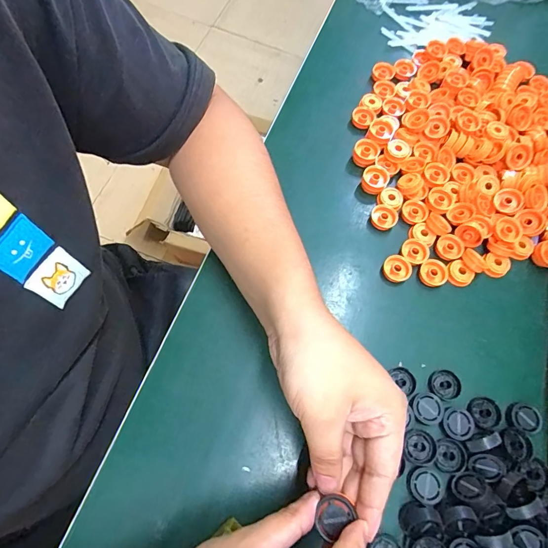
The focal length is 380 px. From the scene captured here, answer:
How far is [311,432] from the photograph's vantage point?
231 mm

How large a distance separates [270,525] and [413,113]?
400 mm

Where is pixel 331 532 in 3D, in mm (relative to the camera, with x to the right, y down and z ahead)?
(34, 156, 227)

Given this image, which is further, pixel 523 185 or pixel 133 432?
pixel 523 185

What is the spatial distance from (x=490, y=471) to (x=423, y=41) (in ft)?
1.55

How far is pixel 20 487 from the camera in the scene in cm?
31.0

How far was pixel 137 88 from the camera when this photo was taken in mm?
268

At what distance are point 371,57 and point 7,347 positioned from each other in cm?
47.4

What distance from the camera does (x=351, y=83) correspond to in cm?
43.8

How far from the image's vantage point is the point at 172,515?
28.3 centimetres

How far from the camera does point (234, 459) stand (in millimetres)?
298

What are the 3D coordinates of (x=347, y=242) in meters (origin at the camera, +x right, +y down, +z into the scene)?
(0.073, -0.032, 0.374)

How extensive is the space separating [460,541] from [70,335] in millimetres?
334

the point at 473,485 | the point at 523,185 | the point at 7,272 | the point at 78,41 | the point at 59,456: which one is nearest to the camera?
the point at 78,41

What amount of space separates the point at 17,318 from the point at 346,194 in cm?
31.0

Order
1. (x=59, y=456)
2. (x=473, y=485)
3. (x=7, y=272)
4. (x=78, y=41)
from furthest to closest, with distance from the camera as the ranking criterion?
(x=59, y=456)
(x=473, y=485)
(x=7, y=272)
(x=78, y=41)

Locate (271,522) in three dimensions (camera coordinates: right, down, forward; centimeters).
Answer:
(-0.2, 14.7, 22.3)

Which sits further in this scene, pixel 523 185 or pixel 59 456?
pixel 523 185

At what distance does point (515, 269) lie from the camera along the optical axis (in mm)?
370

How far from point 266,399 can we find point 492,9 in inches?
22.73

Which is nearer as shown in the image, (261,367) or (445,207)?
(261,367)

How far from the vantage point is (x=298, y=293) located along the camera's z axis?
252mm

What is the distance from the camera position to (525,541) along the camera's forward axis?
272 mm
